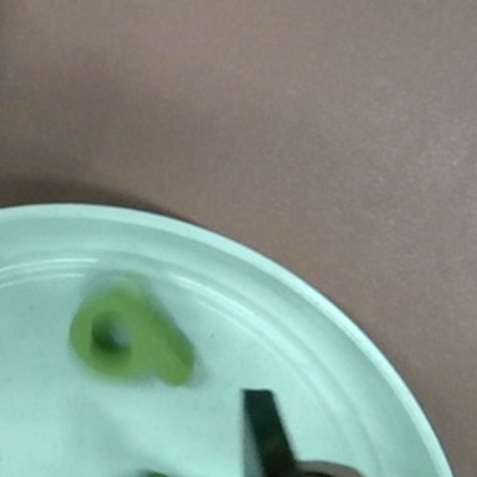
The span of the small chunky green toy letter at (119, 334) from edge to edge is 0.029 meters.
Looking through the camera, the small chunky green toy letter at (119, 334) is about 0.188 meters away.
